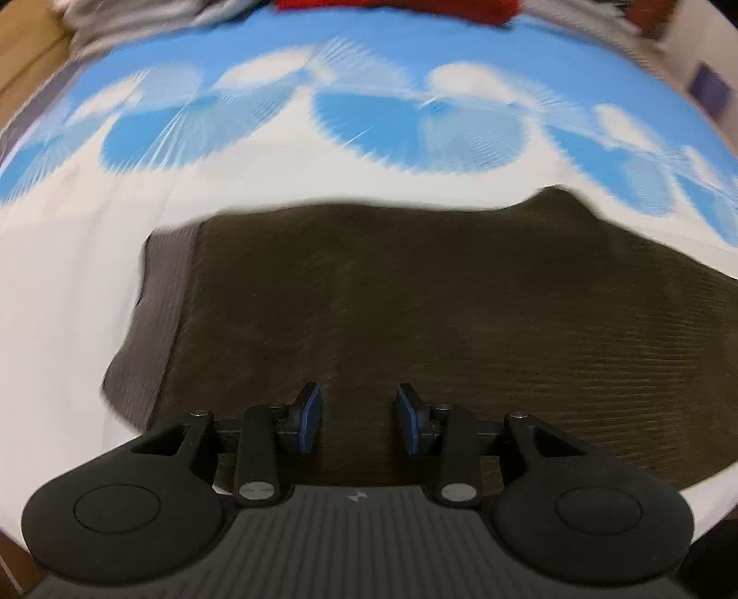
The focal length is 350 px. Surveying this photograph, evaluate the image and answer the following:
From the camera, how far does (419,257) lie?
0.663 ft

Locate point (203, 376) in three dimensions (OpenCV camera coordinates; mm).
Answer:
(-81, 36, 164)

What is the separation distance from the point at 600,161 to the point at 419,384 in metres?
0.40

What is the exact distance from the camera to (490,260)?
202mm

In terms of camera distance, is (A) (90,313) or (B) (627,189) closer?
(A) (90,313)

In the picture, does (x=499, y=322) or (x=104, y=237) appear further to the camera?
(x=104, y=237)

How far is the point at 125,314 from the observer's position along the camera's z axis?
21.9cm

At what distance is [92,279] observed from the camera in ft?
0.76

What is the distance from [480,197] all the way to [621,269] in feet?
0.46

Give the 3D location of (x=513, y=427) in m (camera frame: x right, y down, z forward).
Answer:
(0.043, 0.033, 0.085)

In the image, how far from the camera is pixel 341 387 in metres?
0.16

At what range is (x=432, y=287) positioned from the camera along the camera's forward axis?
0.641 feet

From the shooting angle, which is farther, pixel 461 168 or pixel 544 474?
pixel 461 168

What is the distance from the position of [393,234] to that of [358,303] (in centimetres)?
5.2

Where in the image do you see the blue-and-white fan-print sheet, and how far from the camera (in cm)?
[92, 257], 23.9 cm

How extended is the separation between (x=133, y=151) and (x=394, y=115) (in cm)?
29.9

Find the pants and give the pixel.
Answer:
[438,332]

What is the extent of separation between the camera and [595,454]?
63 mm

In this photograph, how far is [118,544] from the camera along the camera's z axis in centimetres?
3.6
